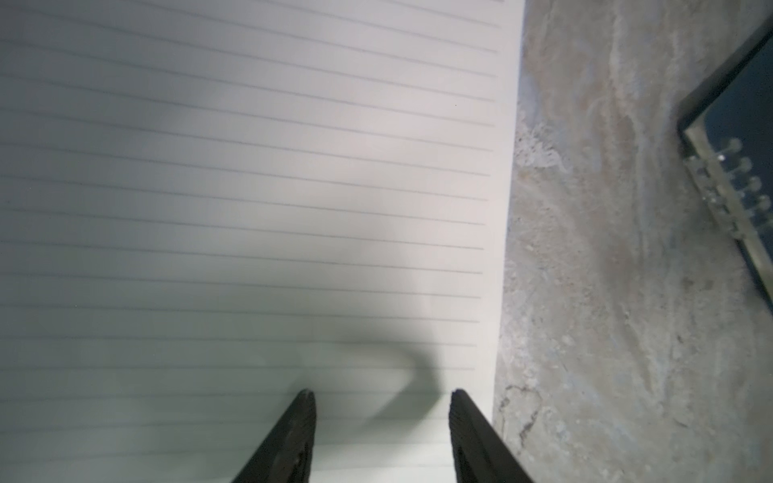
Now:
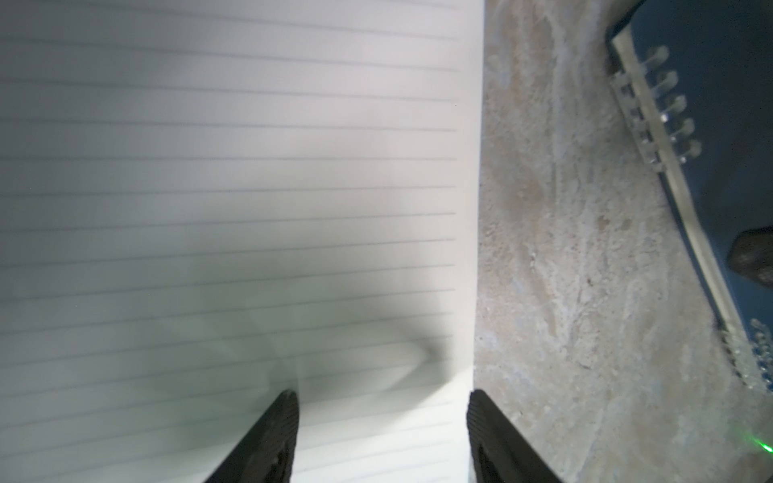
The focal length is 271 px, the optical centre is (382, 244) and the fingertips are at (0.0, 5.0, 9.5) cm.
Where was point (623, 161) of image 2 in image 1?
[700, 228]
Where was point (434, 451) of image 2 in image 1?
out of view
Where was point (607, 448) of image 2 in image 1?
out of view
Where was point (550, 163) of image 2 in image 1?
[637, 232]
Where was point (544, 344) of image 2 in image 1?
[641, 400]
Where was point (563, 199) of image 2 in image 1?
[650, 263]
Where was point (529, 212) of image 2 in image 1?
[621, 274]
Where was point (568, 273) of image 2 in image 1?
[659, 330]
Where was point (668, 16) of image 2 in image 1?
[737, 112]
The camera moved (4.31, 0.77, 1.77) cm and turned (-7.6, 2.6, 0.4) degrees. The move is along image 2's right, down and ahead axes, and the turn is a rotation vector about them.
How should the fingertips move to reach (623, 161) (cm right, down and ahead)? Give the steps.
Match in image 1: (700, 228)
Lens distortion: small
With the camera's turn undone = (700, 228) rotated by (7.6, -2.6, -0.4) degrees = (677, 191)
Parallax in x = 677 - 623 = 54 px
Pixels from centre = 677 - 382 = 295 px
Depth = (focal length * move right - pixels from centre * move ahead) / parallax = (271 * 4.31 - 295 * 1.77) / 54 = (1168.01 - 522.15) / 54 = 645.86 / 54 = 12.0 cm
Right of the camera: about 10.7 cm
Down from the camera: about -3.5 cm
From the fingertips = (right, down, depth) - fingertips = (10.7, -3.5, 12.0) - (0.0, 5.0, 9.5) = (10.7, -8.5, 2.5) cm
Between the fingers? no
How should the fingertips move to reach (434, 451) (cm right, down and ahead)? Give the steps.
Match in image 1: out of view, so can't triangulate
Estimated depth: about 12.1 cm
Right of the camera: about 2.3 cm
Down from the camera: about 8.6 cm
From the fingertips = (right, down, depth) - fingertips = (2.3, 8.6, 12.1) - (0.0, 5.0, 9.5) = (2.3, 3.6, 2.6) cm
Between the fingers? no
